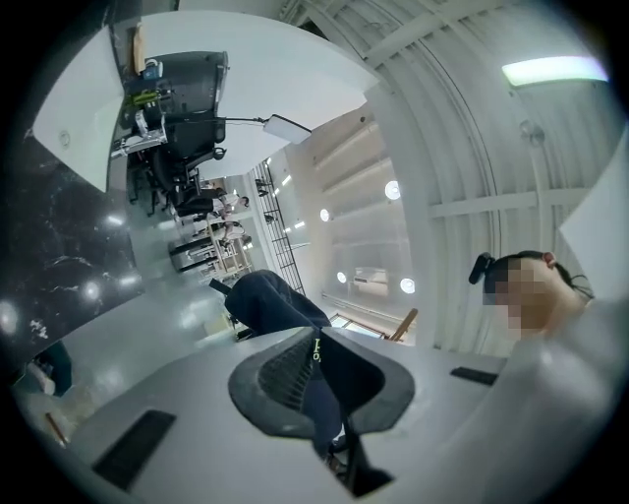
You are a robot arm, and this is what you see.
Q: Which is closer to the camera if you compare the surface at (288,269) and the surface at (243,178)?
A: the surface at (243,178)
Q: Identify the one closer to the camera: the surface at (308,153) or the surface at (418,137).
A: the surface at (418,137)
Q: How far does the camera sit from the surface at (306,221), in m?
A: about 7.00m
